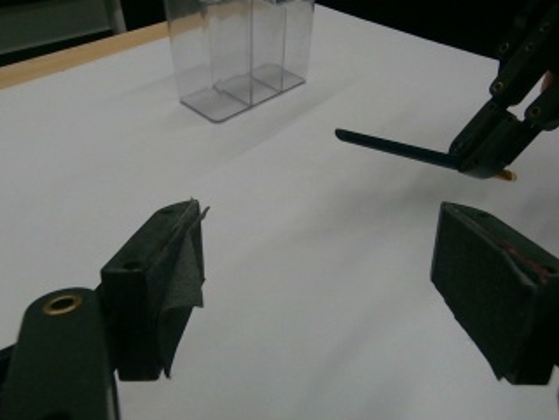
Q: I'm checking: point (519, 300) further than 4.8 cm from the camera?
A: yes
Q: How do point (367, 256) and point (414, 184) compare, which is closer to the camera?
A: point (367, 256)
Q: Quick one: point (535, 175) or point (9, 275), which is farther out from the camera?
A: point (535, 175)
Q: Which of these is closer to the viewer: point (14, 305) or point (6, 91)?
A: point (14, 305)
